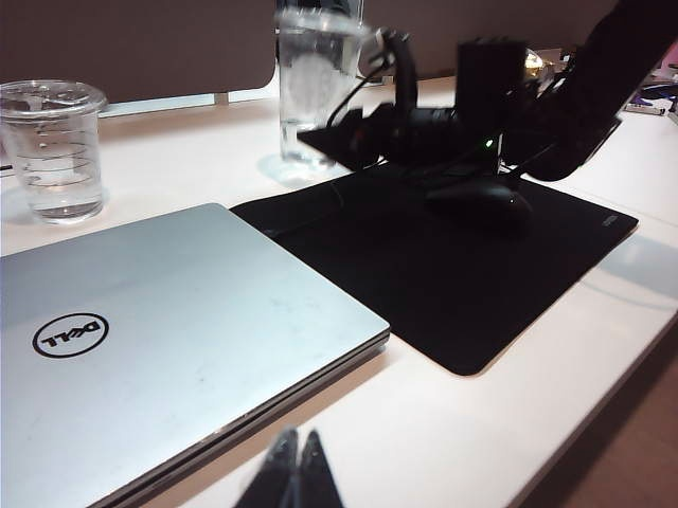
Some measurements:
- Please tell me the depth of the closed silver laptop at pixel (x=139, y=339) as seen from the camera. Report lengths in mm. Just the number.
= 291
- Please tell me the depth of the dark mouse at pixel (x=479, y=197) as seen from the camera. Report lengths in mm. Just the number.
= 499
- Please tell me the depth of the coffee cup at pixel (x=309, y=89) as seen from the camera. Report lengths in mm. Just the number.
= 485
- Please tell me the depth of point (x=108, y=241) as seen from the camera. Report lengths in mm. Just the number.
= 380
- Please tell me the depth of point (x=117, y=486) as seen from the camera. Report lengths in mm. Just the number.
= 212
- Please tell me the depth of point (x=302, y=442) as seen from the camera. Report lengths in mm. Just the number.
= 262
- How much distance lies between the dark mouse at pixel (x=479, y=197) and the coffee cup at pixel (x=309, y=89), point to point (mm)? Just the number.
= 205
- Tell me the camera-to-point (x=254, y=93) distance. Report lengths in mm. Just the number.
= 866
